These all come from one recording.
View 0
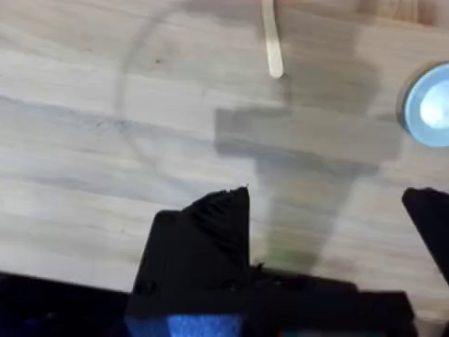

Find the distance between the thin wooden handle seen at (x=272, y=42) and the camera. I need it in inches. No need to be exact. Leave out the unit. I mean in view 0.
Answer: 13
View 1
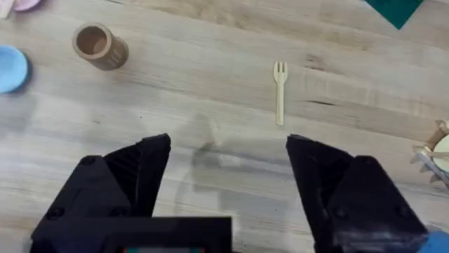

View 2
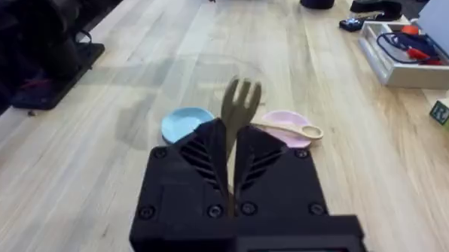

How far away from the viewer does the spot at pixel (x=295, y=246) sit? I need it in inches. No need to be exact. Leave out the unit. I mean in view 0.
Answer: 15
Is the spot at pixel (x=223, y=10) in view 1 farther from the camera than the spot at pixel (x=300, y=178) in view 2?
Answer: yes
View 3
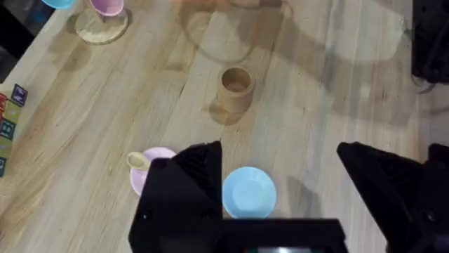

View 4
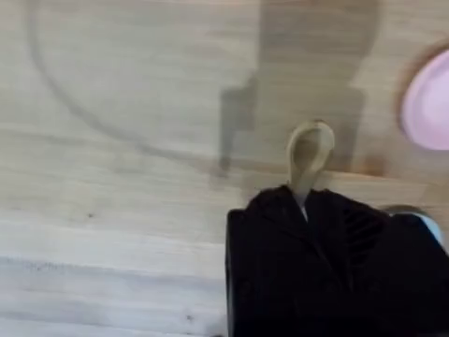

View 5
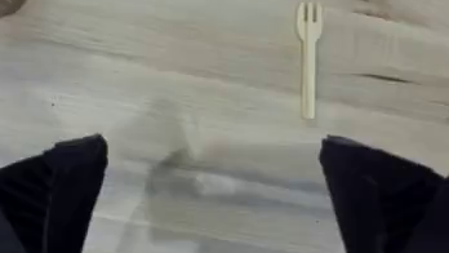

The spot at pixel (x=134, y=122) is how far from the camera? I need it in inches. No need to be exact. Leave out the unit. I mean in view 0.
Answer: 14
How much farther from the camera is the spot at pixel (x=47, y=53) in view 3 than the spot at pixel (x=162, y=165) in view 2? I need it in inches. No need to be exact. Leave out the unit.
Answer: 13
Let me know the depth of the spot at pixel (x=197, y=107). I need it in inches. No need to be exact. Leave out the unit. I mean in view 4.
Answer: 10
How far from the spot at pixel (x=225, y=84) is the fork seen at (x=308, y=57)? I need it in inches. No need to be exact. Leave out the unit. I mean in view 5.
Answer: 3
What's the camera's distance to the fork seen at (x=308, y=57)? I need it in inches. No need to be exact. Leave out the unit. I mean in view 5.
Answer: 18
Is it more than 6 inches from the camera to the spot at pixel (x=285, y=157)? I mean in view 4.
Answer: yes
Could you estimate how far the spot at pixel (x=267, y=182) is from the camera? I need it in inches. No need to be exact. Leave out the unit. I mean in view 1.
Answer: 17
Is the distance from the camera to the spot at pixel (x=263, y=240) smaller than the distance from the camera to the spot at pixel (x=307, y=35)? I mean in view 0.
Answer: no
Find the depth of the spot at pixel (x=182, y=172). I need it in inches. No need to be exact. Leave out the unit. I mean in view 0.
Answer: 15
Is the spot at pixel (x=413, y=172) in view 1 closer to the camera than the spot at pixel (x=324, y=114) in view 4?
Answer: no
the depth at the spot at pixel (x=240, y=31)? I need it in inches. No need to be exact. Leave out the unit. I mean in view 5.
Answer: 18
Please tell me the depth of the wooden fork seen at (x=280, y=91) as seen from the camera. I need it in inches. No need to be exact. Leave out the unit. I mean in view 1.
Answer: 18
